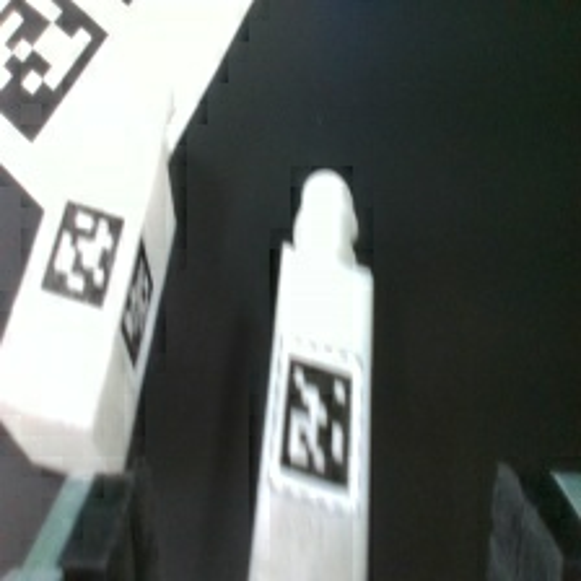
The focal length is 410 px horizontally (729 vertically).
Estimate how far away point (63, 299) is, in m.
0.12
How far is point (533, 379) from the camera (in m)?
0.16
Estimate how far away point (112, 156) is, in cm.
14.0
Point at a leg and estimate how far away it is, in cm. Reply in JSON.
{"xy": [322, 351], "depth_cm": 12.7}
